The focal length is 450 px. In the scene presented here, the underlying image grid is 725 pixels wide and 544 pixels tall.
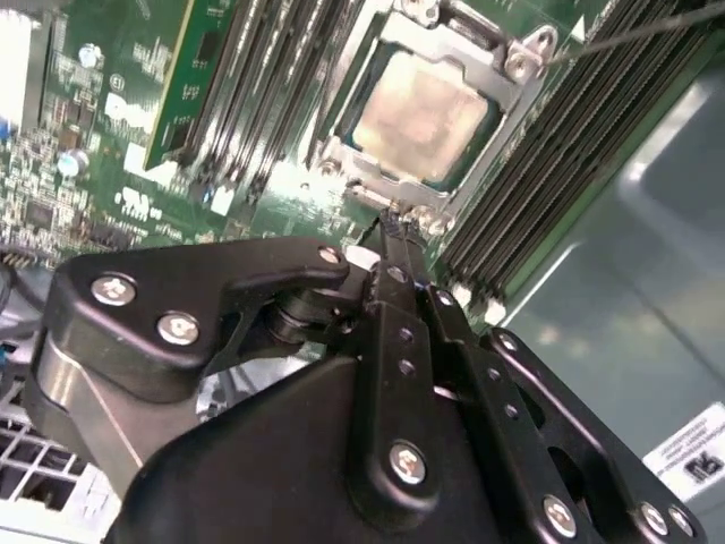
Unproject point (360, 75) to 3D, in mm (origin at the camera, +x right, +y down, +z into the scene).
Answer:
(0, -74, 169)

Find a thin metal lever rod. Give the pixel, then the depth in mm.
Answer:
(637, 34), 163 mm

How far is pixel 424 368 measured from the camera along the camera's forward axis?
0.085 meters

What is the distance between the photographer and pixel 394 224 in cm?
16.6

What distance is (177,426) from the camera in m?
0.067

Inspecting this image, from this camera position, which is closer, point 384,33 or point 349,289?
point 349,289

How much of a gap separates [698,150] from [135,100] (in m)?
0.218

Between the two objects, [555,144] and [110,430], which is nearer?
[110,430]

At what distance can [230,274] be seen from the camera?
8.8 centimetres

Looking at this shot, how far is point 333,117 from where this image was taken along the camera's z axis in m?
0.178

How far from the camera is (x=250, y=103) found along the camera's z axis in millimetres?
175

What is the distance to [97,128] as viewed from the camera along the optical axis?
0.593ft

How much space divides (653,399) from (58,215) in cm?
24.7

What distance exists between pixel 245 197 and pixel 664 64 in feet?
0.568

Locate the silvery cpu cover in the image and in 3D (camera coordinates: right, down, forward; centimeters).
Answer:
(515,62), at (5.8, -7.8, 16.7)

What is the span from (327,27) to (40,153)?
0.427 ft

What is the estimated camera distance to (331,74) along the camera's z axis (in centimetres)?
17.0

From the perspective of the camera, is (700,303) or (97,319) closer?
(97,319)

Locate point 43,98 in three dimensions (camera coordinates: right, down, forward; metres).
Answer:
(-0.124, -0.067, 0.173)
